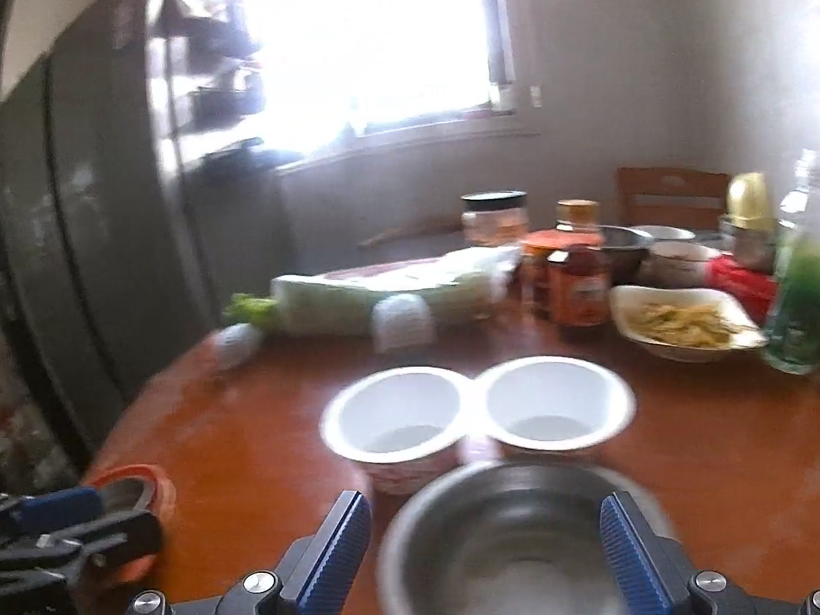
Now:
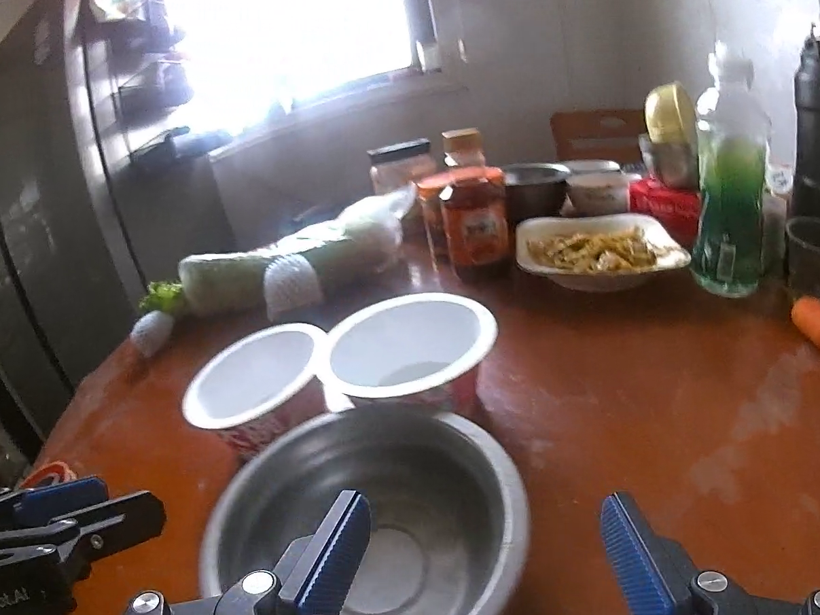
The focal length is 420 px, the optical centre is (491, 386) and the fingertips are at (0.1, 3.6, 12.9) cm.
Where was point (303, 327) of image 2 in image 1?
[440, 372]
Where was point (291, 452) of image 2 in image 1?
[457, 493]
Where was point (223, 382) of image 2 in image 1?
[363, 415]
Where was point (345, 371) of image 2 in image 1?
[501, 421]
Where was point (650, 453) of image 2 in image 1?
[734, 506]
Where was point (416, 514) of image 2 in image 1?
[563, 550]
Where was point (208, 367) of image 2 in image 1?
[342, 396]
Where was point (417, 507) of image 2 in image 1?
[564, 544]
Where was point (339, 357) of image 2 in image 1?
[493, 407]
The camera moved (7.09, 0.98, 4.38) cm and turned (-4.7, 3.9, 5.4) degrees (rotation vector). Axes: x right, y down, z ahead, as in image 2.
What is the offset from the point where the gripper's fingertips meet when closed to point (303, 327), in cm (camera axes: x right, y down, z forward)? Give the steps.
Same point in image 1: (440, 372)
Lens distortion: too large to triangulate
Depth by eye ≈ 27.4 cm
Right of the camera ≈ -13.3 cm
Down from the camera ≈ -4.2 cm
Offset = (right, down, depth) - fingertips = (-13.3, -4.2, 27.4) - (0.1, 3.6, 12.9) = (-13.4, -7.8, 14.5) cm
Is that point where the fingertips would close? no
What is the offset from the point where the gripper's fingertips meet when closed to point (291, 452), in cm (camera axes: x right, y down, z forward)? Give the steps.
Same point in image 1: (457, 493)
Lens distortion: too large to triangulate
Depth by eye ≈ 19.6 cm
Right of the camera ≈ -10.2 cm
Down from the camera ≈ 3.4 cm
Offset = (right, down, depth) - fingertips = (-10.2, 3.4, 19.6) - (0.1, 3.6, 12.9) = (-10.3, -0.2, 6.7) cm
Is that point where the fingertips would close? no
